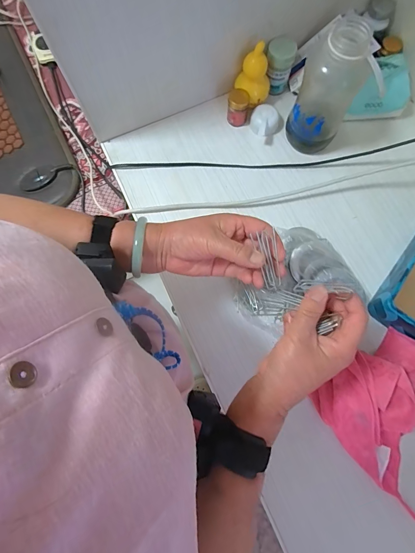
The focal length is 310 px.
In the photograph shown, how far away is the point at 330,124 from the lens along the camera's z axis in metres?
0.52

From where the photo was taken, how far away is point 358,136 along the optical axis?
1.967ft

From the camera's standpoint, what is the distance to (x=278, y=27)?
55.7 centimetres

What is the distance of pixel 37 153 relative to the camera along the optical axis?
0.92 metres

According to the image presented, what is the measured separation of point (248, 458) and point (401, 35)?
0.76m

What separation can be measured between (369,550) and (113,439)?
505 millimetres

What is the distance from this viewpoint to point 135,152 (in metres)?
0.59

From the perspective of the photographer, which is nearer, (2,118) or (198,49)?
(198,49)

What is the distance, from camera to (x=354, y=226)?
547 mm

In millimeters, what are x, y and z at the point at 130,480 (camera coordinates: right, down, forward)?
(-38, 100, 152)

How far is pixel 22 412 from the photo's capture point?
13.8cm

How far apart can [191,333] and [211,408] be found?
0.21 metres

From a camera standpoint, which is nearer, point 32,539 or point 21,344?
point 32,539

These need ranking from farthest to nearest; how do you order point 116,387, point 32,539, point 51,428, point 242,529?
point 242,529, point 116,387, point 51,428, point 32,539

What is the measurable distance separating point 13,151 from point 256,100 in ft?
2.51

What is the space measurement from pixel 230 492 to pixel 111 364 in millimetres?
190

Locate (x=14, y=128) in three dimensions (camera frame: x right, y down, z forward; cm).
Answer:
(-59.0, -45.2, 94.4)

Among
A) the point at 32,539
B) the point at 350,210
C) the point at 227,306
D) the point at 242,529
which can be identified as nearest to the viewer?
the point at 32,539

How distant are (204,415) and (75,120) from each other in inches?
38.73

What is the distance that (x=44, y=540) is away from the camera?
120mm

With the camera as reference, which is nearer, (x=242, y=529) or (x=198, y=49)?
(x=242, y=529)

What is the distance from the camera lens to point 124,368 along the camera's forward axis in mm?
183

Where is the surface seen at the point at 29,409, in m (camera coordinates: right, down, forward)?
(-0.081, 0.060, 0.141)
